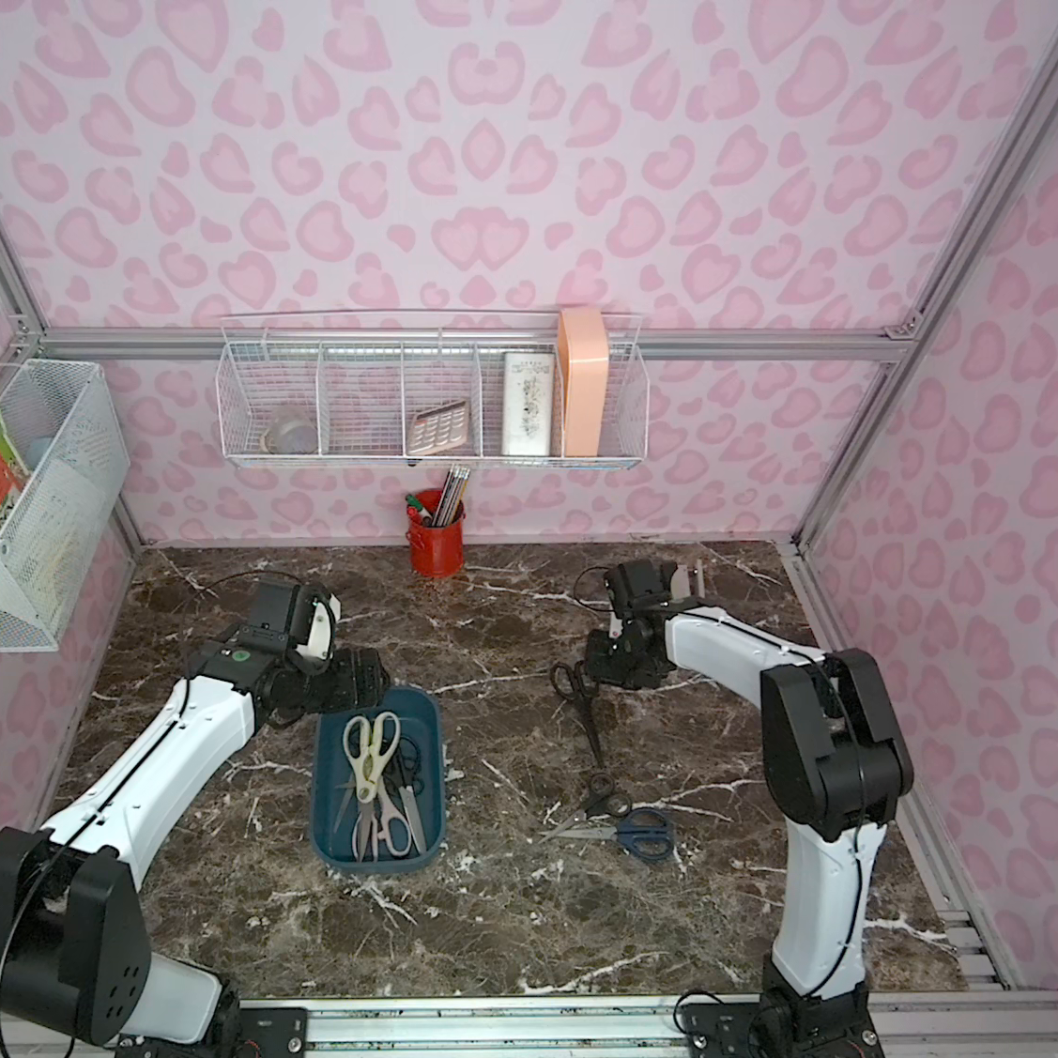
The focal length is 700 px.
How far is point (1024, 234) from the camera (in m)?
0.81
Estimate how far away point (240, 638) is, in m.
0.67
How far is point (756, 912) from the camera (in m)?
0.84
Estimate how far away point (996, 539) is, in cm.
86.9
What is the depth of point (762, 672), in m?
0.58
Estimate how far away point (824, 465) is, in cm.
115.2
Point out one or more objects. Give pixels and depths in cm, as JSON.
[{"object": "white card pack", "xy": [528, 378], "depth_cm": 93.4}, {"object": "small pink calculator", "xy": [437, 429], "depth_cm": 96.1}, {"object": "pink box on shelf", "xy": [584, 350], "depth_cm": 82.6}, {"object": "blue handled scissors", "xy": [604, 815], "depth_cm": 91.6}, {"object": "clear tape roll", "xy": [286, 437], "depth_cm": 94.5}, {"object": "red pen cup", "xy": [434, 552], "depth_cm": 117.4}]
